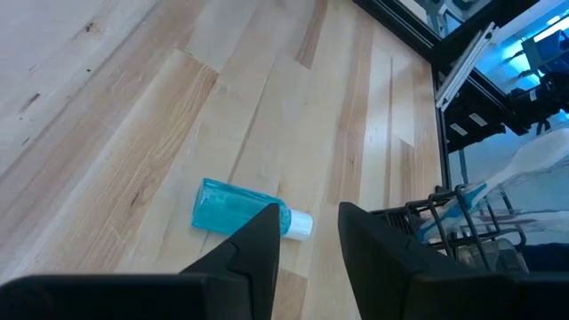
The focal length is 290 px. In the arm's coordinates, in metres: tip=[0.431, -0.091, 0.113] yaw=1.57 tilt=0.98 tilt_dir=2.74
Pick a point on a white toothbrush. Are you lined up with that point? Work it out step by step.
White toothbrush: pixel (546, 150)
Where the gripper would land if lowered vertically: (215, 265)
Offset right in the image: about 0.119 m
Offset up in the image: about 0.041 m
Image right, in the arm's axes = (cos(yaw), sin(yaw)) = (cos(1.57), sin(1.57)) = (0.001, 1.000)
Image up, in the arm's axes = (-sin(yaw), cos(yaw)) = (-1.000, 0.001)
Move = offset right * image right + offset up * image up = 0.119 * (0.001, 1.000) + 0.041 * (-1.000, 0.001) = (-0.041, 0.119) m
Goal = tip + move = (0.431, -0.091) + (-0.041, 0.119) = (0.390, 0.028) m
Length of the move = sqrt((-0.041)^2 + 0.119^2) = 0.126 m
Lined up (within 0.02 m)? 0.126 >= 0.02, so no
